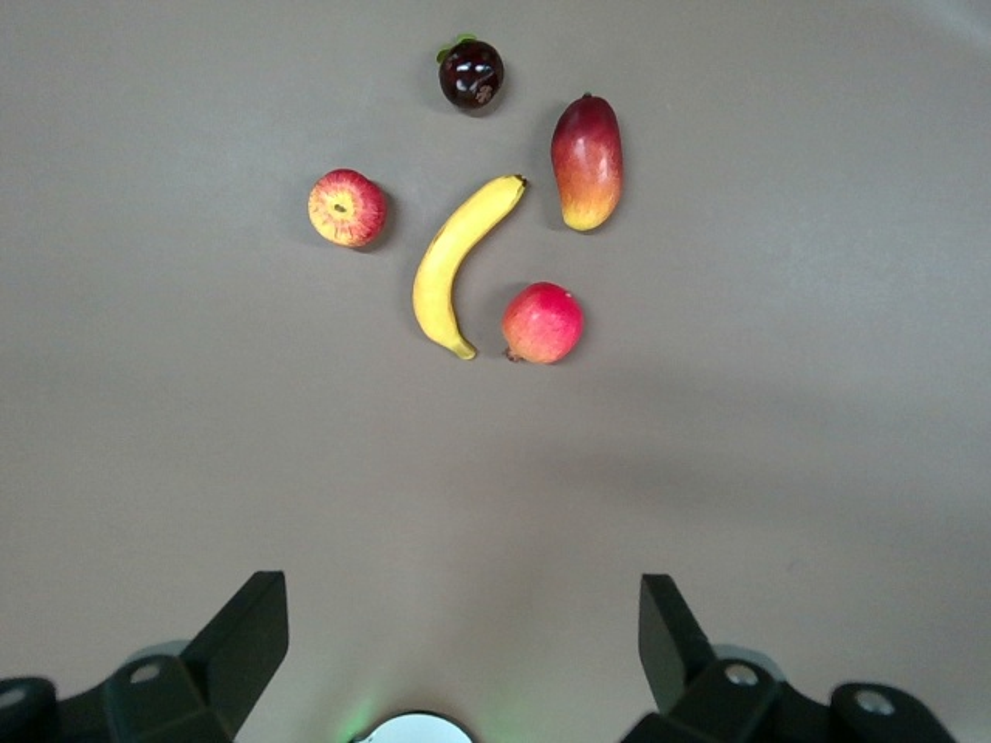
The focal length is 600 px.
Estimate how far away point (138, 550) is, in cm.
68.9
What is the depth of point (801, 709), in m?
0.10
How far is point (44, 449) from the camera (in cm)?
66.7
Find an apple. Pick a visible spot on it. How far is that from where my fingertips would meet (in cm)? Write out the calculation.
Where the fingertips would meet: pixel (462, 605), depth ≈ 16.4 cm
Apple: pixel (349, 209), depth ≈ 55.7 cm
Ahead = object depth − fingertip depth = 55.7 − 16.4 = 39.3 cm
Right of the fingertips ≈ -13.0 cm
Down from the fingertips ≈ -21.9 cm
Straight-line distance = √(ahead² + right² + down²) = √(39.3² + (-13.0)² + (-21.9)²) = 46.8 cm
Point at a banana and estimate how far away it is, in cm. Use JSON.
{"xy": [500, 194], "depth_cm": 58.0}
